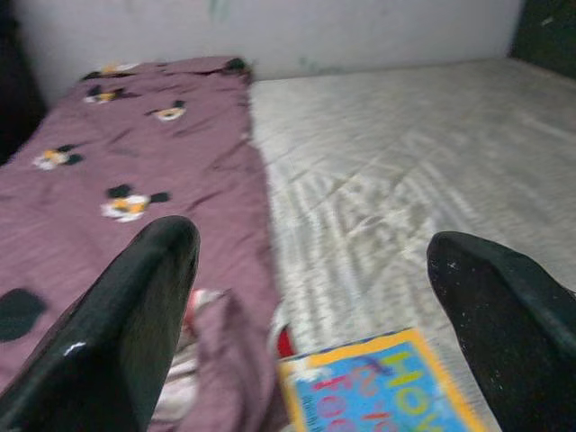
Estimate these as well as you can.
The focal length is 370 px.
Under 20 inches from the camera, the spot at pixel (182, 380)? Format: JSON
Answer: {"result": true}
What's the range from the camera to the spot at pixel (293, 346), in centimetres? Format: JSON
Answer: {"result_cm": 46.7}
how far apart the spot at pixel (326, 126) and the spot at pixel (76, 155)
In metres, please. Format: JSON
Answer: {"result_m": 0.654}
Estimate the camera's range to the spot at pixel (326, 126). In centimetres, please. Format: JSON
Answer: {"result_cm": 103.4}
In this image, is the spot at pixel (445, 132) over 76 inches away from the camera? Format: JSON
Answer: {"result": false}
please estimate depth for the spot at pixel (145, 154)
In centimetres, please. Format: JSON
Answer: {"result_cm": 89.3}
